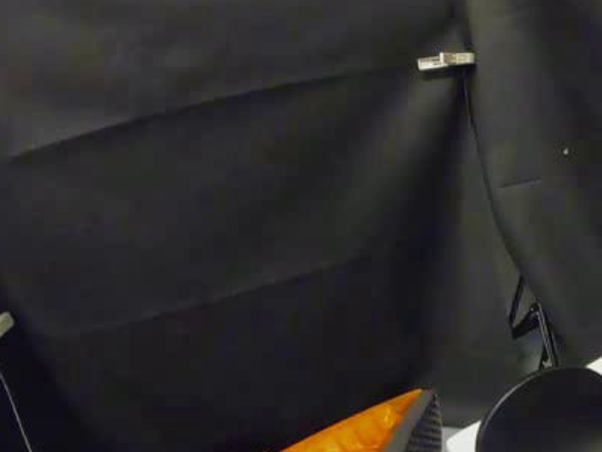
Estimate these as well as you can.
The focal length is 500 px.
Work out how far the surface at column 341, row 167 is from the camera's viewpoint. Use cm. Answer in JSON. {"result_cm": 100}
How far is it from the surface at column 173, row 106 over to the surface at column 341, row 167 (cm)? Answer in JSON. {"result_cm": 37}
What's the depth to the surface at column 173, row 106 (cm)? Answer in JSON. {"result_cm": 90}
